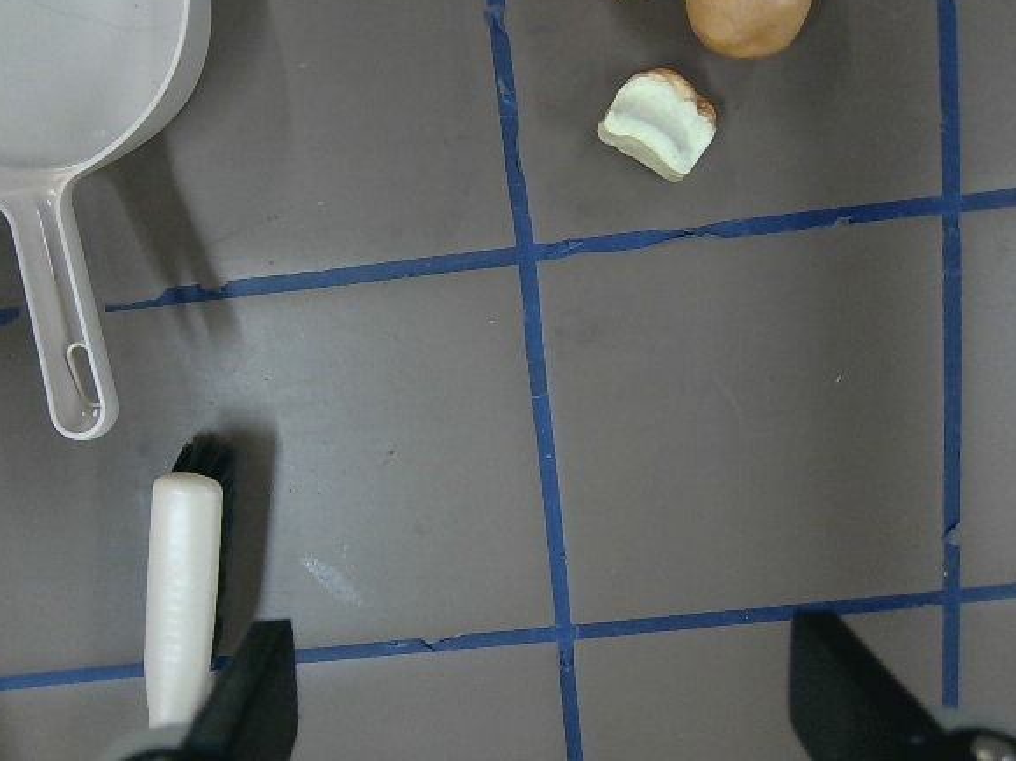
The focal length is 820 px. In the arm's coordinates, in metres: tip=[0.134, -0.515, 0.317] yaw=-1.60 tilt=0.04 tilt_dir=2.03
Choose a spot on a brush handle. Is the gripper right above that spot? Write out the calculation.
Brush handle: pixel (185, 533)
Where the gripper would land: (519, 366)
Gap right in the picture ≈ -0.184 m
Gap up in the picture ≈ -0.080 m
Picture right, in the arm's axes = (cos(yaw), sin(yaw)) = (cos(-1.60), sin(-1.60)) = (-0.029, -1.000)
Picture up, in the arm's axes = (-sin(yaw), cos(yaw)) = (1.000, -0.029)
Move = gap right × picture right + gap up × picture up = -0.184 × (-0.029, -1.000) + (-0.080) × (1.000, -0.029) = (-0.075, 0.186) m
New position = tip + move = (0.134, -0.515) + (-0.075, 0.186) = (0.059, -0.329) m
Length of the move = √((-0.075)² + 0.186²) = 0.201 m
Lined up (within 0.02 m)? 0.201 ≥ 0.02, so no
